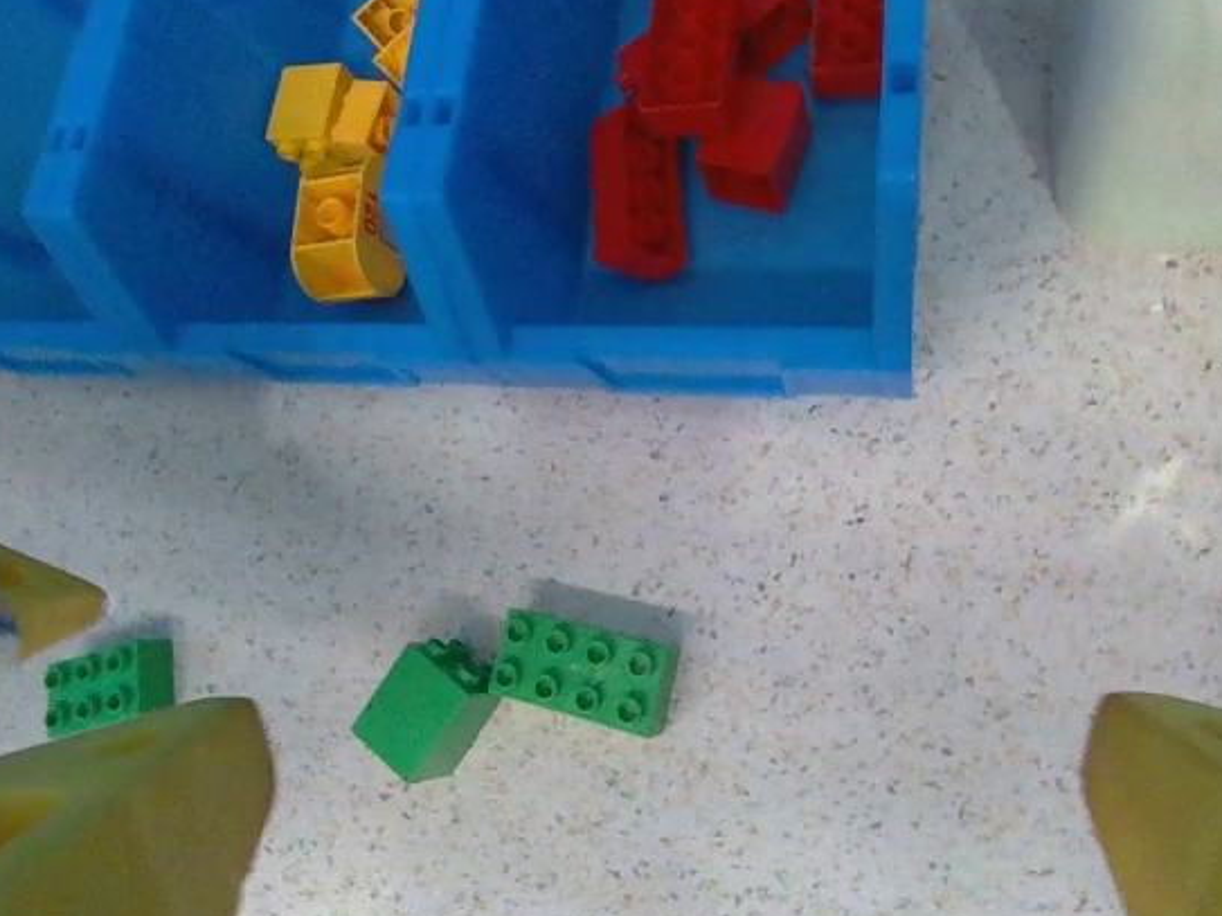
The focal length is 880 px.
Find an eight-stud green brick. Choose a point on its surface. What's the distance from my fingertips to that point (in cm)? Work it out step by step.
Where the fingertips would meet: pixel (675, 741), depth ~ 9.3 cm
Eight-stud green brick: pixel (102, 687), depth ~ 36.8 cm
Forward = object depth - fingertip depth = 36.8 - 9.3 = 27.5 cm
Right of the fingertips ~ -23.8 cm
Down from the fingertips ~ 8.1 cm
Straight-line distance = sqrt(forward**2 + right**2 + down**2) = sqrt(27.5**2 + (-23.8)**2 + 8.1**2) = 37.3 cm
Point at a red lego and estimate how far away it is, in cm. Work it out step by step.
Position in the image: (752, 163)
Edges: (735, 203), (776, 81)
Size in pixels = sqrt((776 - 735)**2 + (203 - 81)**2) = 129 px
Actual size ~ 4.8 cm
Depth = focal length * actual size / size in pixels = 880 * 4.8 / 129 = 32.7 cm
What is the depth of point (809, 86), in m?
0.368
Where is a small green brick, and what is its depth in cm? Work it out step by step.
Position in the image: (577, 669)
Edges: (503, 652), (668, 694)
Size in pixels = sqrt((668 - 503)**2 + (694 - 652)**2) = 170 px
Actual size ~ 6.4 cm
Depth = focal length * actual size / size in pixels = 880 * 6.4 / 170 = 33.1 cm
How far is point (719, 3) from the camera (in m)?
0.332
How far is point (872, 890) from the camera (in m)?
0.288
